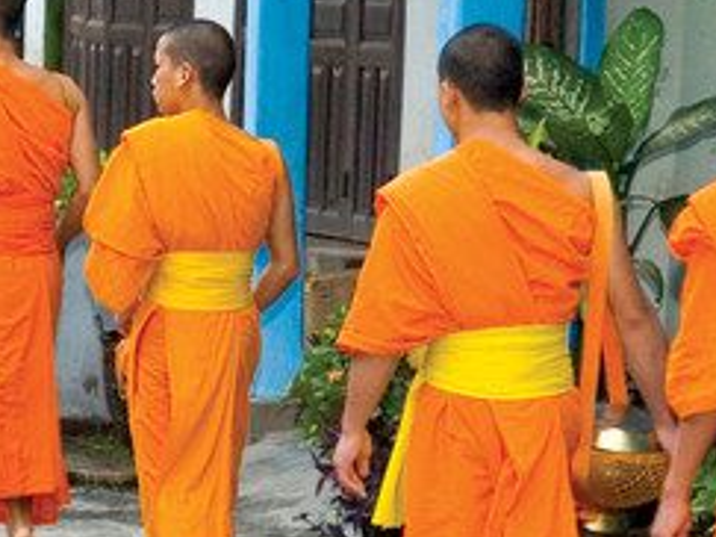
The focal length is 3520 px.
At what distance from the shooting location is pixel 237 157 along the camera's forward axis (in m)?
8.79

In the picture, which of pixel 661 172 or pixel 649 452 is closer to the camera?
pixel 649 452

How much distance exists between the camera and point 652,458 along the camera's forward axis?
9086 millimetres

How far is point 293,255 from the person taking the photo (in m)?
8.96

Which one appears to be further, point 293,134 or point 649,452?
point 293,134

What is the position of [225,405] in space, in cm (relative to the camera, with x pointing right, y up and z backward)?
(-33, -34, -879)

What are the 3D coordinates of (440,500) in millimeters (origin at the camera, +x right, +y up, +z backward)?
(168, -473, -7217)

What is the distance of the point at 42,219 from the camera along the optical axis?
9.79m

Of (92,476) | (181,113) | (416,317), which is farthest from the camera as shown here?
(92,476)

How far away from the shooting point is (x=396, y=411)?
399 inches

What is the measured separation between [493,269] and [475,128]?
1.07 ft

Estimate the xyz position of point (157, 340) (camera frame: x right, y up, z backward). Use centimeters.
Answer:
(-50, -18, -884)

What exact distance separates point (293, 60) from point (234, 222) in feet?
12.0

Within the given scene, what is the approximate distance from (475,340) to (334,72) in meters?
7.84

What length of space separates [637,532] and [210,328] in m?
1.89

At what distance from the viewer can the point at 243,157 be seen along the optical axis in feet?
28.9

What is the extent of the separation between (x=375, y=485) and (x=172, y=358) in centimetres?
145

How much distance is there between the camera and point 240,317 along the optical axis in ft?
29.1

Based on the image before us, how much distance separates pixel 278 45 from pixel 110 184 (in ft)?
11.9

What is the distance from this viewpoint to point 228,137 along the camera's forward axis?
8.82 metres

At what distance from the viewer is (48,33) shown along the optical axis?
13.2m

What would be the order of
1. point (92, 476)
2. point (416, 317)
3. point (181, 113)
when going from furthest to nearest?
1. point (92, 476)
2. point (181, 113)
3. point (416, 317)

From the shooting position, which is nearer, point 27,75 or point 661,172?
point 27,75
